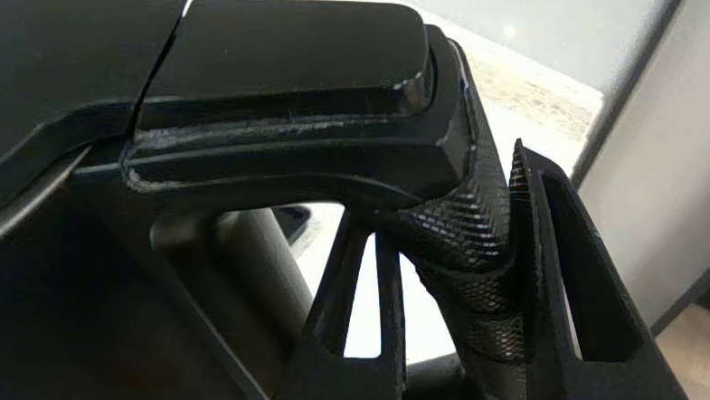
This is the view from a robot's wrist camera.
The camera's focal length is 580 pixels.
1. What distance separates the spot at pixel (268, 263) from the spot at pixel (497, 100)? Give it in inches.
17.3 in
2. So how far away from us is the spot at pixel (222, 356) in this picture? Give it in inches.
4.7 in
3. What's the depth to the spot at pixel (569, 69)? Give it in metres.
0.476 m
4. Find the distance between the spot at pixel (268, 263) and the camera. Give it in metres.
0.120 m
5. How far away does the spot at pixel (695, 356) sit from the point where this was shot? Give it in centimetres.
137.5 cm
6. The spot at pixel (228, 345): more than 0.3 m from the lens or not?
no
